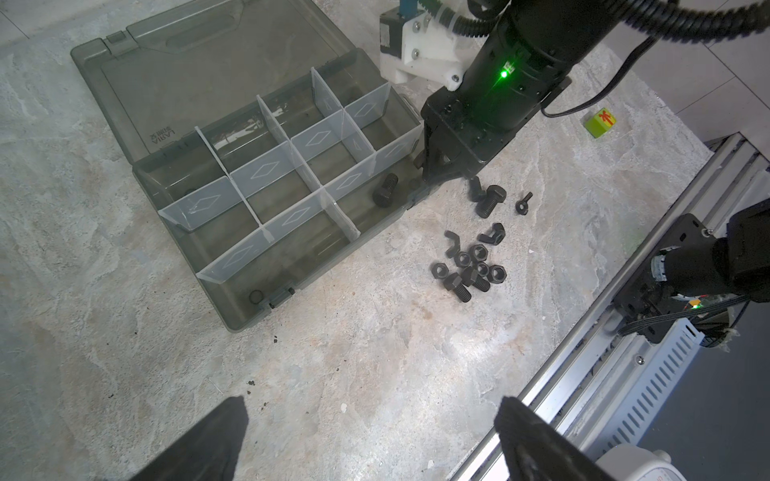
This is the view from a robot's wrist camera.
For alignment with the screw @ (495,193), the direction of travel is right.
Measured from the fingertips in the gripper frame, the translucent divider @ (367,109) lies 8 millimetres left, 86 millimetres up and 320 millimetres forward.
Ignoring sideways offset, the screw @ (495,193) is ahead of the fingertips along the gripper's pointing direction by 289 millimetres.
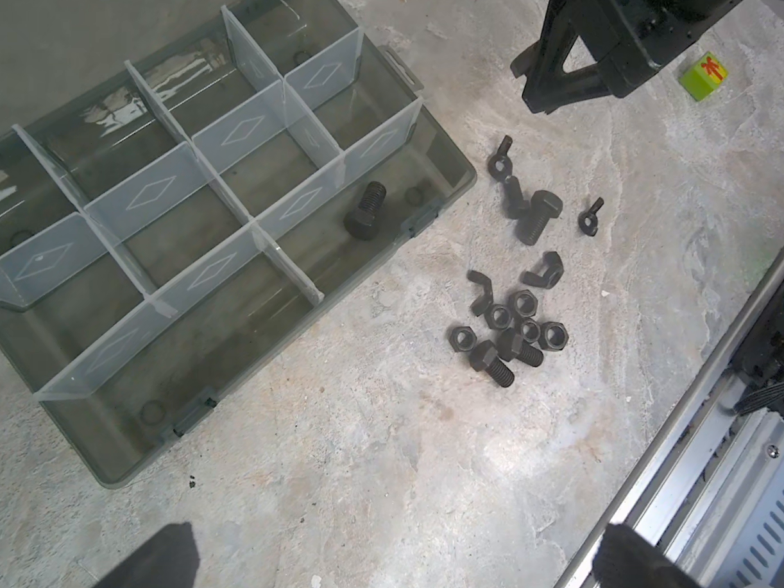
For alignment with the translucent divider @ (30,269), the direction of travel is left.
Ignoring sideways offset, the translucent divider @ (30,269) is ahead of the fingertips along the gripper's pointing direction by 172 millimetres.
